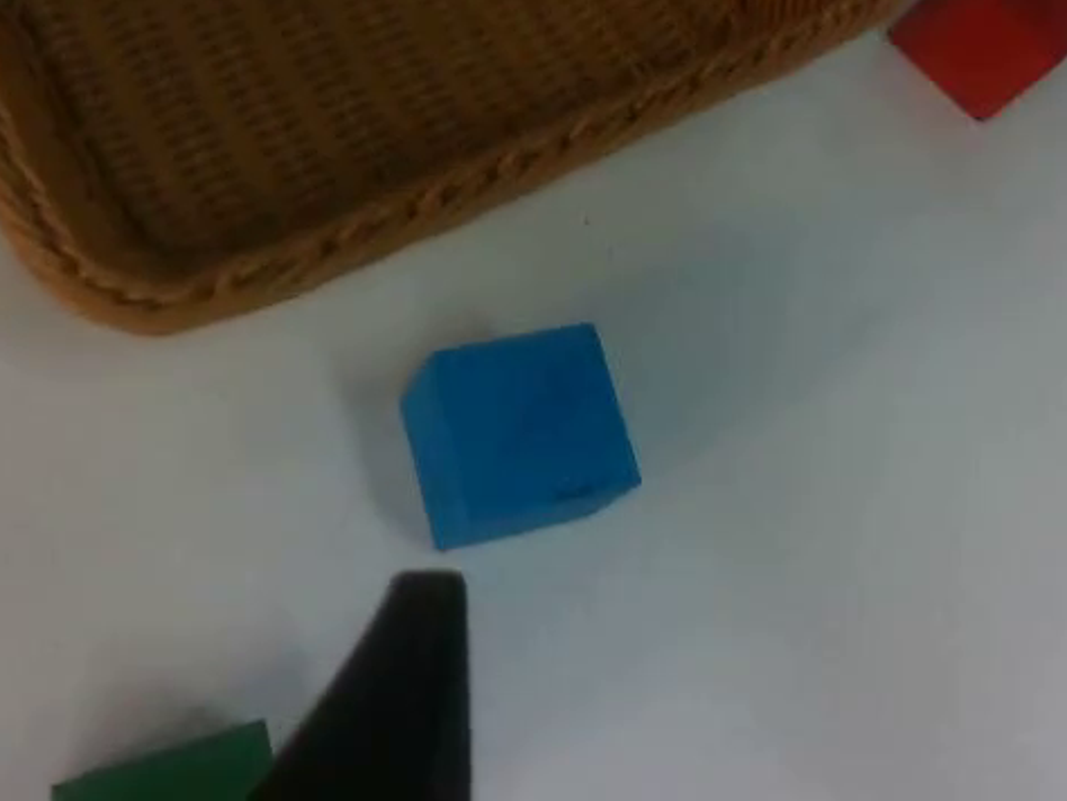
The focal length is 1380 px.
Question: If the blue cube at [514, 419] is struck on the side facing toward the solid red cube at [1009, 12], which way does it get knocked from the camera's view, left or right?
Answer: Left.

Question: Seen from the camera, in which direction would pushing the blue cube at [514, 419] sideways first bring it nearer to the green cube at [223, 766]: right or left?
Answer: Left.

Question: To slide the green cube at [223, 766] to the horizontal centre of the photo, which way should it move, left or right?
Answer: Right.

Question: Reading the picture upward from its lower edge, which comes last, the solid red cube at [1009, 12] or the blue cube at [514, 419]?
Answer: The solid red cube.

